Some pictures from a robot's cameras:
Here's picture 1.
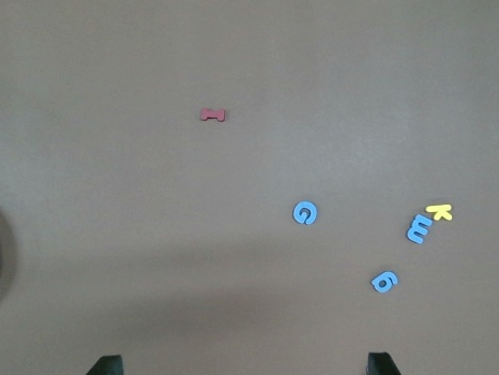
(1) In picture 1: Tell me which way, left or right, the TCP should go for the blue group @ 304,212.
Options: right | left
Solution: right
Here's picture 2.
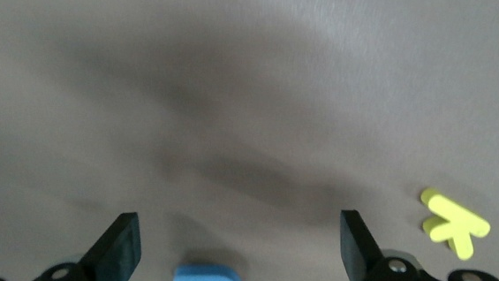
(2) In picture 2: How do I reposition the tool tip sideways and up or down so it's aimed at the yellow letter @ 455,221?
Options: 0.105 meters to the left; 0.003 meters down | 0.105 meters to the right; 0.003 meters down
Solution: 0.105 meters to the right; 0.003 meters down
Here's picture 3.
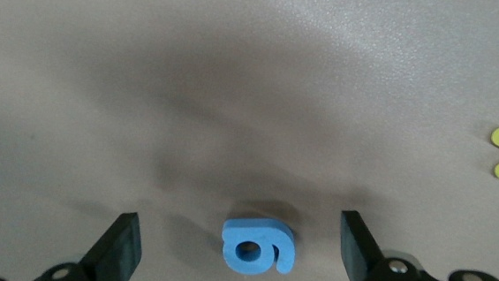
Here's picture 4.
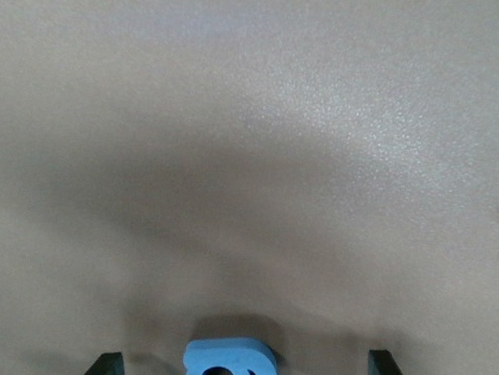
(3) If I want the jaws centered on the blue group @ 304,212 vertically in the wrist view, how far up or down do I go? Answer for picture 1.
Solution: 0.006 meters up.
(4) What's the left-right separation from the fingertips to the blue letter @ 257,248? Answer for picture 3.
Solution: 0.008 meters to the right.
